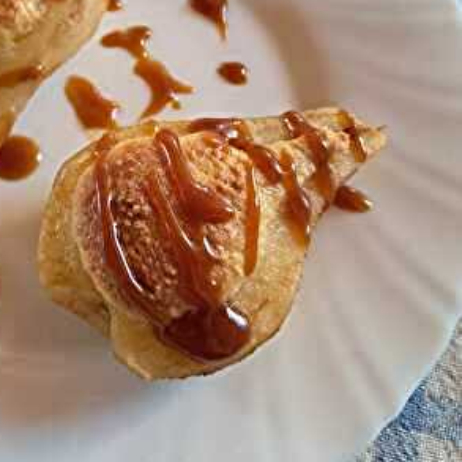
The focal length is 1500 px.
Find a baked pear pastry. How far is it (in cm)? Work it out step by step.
Location: (193, 231)
Edges: (63, 306), (379, 130)
Apparent span = sqrt((379 - 63)**2 + (306 - 130)**2) = 362 px
Actual span ~ 9.3 cm
Distance from the camera = focal length * actual span / apparent span = 1500 * 9.3 / 362 = 38.5 cm
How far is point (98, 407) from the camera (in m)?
0.398
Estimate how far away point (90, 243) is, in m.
0.388
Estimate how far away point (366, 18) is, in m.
0.450
